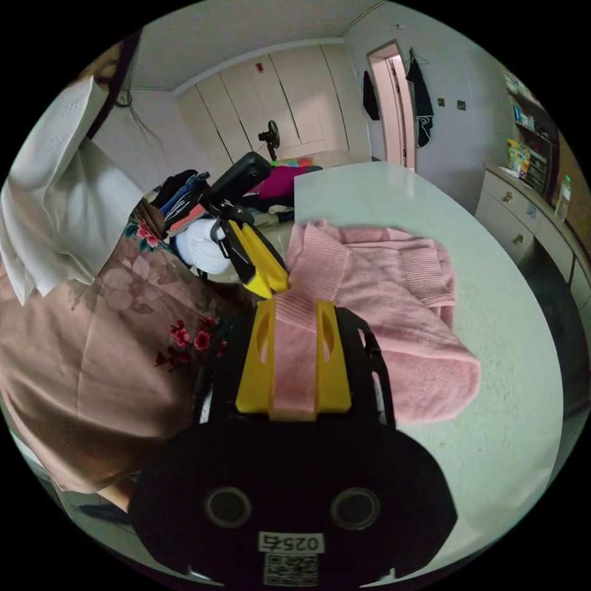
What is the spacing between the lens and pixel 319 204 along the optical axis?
48.7cm

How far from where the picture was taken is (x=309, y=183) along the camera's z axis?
2.036 ft

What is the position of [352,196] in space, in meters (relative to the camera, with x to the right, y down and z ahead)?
(0.170, -0.302, 0.476)

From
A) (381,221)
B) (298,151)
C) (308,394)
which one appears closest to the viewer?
(308,394)

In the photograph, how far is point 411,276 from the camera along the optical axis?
246 millimetres

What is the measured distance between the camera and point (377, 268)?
260 millimetres

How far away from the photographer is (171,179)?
0.788 m

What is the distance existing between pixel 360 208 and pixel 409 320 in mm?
347

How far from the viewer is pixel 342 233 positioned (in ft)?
1.177

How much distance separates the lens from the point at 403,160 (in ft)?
6.974

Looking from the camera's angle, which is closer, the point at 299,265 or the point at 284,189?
the point at 299,265

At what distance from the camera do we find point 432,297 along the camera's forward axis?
8.22 inches

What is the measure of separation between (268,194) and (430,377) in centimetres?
97.2

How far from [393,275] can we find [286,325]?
0.185 metres

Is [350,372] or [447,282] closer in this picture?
[350,372]

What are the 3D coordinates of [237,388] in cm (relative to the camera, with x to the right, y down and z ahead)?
(-2.4, 3.7, 6.4)

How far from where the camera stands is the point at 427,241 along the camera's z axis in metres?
0.275

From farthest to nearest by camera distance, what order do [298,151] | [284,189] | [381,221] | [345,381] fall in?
[298,151], [284,189], [381,221], [345,381]

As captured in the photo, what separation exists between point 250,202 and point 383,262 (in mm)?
853

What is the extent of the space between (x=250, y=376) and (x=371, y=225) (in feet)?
1.335

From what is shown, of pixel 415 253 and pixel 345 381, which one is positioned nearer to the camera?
pixel 345 381

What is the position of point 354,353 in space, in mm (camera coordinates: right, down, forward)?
(28, 28, 79)

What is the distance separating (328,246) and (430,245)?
199 mm
